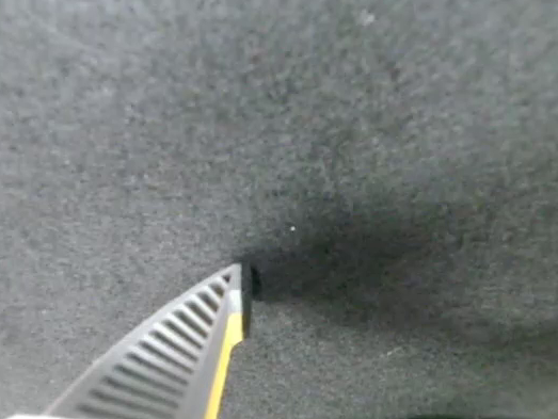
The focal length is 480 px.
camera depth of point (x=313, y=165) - 9.3 centimeters
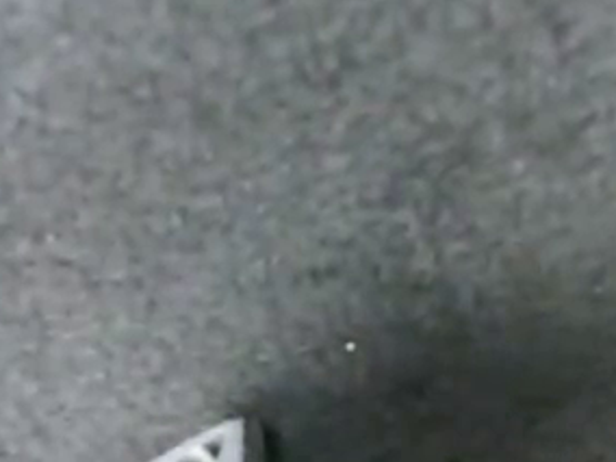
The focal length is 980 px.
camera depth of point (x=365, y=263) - 9.6 centimeters
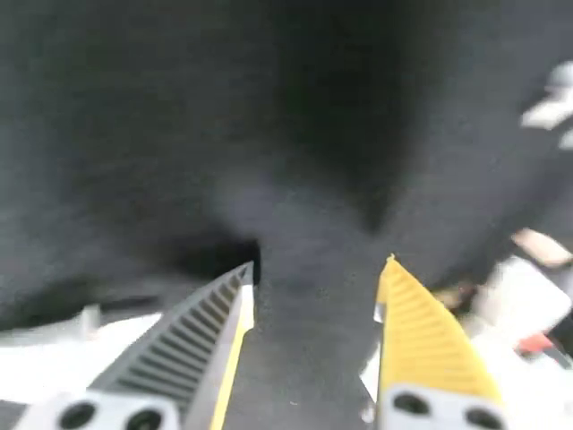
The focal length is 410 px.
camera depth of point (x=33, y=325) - 10.2 centimeters
